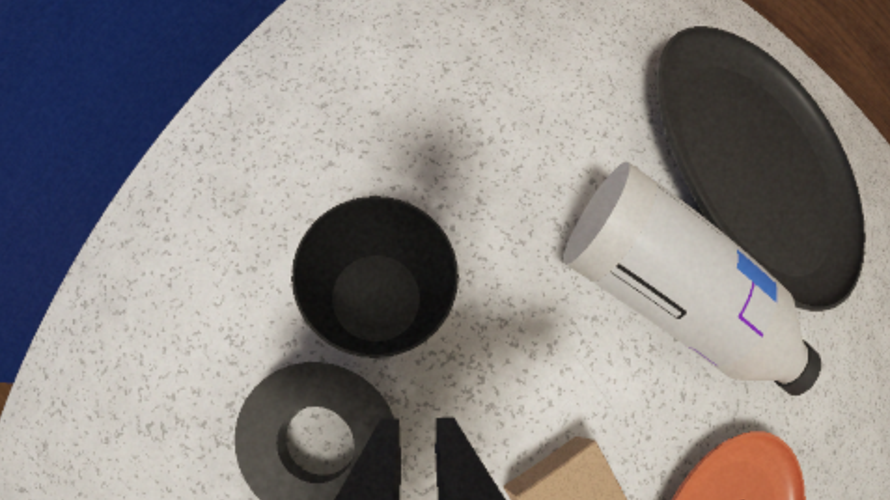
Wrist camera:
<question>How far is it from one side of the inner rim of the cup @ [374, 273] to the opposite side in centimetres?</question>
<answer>5.8 cm</answer>
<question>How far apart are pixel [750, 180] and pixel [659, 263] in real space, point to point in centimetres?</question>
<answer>16.0 cm</answer>
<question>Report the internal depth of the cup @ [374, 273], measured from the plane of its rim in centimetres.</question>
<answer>4.2 cm</answer>
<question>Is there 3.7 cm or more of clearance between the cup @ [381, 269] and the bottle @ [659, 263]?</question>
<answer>yes</answer>
